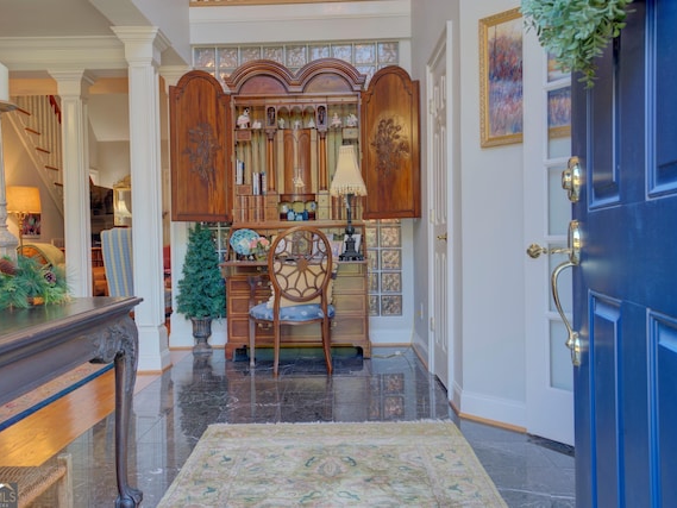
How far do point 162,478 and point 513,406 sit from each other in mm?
1747

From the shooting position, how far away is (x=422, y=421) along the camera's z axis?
2611 mm

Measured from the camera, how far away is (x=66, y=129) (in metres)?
4.59

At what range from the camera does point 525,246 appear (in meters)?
2.44

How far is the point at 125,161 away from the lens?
9.06 meters

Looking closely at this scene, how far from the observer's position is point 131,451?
7.33ft

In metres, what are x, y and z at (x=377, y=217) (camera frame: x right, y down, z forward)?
(0.34, -0.32, 4.21)

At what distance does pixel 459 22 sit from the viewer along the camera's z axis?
267cm

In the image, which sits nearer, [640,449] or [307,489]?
[640,449]

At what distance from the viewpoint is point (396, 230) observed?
182 inches

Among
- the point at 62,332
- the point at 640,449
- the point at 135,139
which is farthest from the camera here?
the point at 135,139

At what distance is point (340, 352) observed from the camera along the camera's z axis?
432 centimetres

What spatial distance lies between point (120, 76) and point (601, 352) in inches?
191

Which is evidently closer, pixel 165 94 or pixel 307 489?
pixel 307 489

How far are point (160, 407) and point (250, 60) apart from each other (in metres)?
3.22

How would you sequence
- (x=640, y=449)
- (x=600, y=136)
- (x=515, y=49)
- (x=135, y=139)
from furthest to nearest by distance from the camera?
(x=135, y=139) → (x=515, y=49) → (x=600, y=136) → (x=640, y=449)

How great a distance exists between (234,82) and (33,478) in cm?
369

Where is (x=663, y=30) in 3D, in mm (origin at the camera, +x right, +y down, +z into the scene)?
(448, -309, 674)

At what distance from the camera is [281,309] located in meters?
3.69

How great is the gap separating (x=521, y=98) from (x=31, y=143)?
7.55 metres

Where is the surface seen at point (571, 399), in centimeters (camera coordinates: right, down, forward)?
(107, 66, 222)

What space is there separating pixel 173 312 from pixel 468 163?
3.08 metres

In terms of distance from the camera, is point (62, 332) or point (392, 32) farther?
point (392, 32)
